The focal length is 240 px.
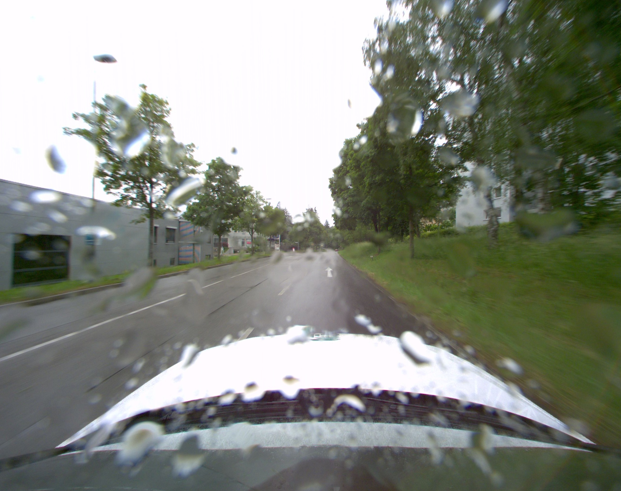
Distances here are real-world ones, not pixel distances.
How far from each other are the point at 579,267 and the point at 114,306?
10889 mm

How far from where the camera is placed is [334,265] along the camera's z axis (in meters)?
17.8

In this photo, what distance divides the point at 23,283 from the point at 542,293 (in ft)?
75.6

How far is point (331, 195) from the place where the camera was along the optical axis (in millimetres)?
35165

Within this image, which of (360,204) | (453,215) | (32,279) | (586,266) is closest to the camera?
(586,266)

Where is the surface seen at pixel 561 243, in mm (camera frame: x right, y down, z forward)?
(6565, -53, 6065)

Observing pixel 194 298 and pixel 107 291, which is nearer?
pixel 194 298

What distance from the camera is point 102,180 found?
12402mm

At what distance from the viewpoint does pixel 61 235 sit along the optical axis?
15687 mm

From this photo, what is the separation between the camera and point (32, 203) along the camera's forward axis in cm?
1403

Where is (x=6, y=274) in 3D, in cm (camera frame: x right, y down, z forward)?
(-1590, 148, 1292)

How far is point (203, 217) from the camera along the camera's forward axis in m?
19.2

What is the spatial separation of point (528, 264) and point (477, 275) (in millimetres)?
1537

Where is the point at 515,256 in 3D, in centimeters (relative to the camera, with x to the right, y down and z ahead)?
(606, 31, 691)

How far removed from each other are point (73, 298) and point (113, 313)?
336 centimetres

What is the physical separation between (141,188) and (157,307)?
10.0 metres

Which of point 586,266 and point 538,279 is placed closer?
point 586,266

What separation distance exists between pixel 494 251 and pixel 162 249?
101 ft

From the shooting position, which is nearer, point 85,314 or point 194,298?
point 85,314

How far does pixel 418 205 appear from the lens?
14.4 meters

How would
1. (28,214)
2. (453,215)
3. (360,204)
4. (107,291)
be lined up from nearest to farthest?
1. (107,291)
2. (28,214)
3. (360,204)
4. (453,215)

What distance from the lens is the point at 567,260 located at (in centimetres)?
572

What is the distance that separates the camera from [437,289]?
825cm
